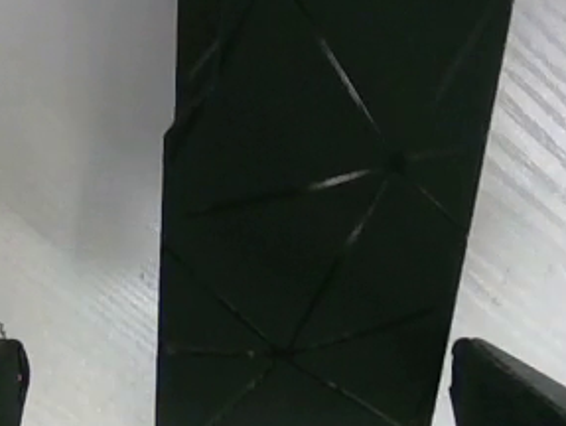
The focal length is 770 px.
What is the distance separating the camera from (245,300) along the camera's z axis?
133 millimetres

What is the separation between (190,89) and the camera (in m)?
0.12

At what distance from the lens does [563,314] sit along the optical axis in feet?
0.57

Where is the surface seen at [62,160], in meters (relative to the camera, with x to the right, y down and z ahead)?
(-0.048, -0.011, 0.167)

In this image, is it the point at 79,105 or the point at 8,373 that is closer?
the point at 8,373

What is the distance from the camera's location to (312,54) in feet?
0.39

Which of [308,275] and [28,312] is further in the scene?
[28,312]

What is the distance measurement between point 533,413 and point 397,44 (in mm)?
58

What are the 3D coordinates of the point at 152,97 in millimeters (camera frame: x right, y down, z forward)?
(-27, -24, 162)

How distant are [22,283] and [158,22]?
68mm

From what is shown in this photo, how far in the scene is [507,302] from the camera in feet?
0.57

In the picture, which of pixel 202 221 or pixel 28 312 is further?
pixel 28 312

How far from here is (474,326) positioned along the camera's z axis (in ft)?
0.58

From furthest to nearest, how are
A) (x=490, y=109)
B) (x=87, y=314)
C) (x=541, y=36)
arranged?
(x=87, y=314), (x=541, y=36), (x=490, y=109)

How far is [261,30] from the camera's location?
0.12 m

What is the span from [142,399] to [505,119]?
0.11 meters

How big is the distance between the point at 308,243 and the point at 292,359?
2.3cm

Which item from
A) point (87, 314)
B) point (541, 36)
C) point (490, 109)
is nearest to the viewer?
point (490, 109)

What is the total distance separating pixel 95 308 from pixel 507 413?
9.9 centimetres

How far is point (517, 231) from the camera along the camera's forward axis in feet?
0.55

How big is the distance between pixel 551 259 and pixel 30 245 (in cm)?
11.6

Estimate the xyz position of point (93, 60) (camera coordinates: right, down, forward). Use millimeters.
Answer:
(-39, -31, 160)

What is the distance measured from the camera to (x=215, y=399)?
0.14m
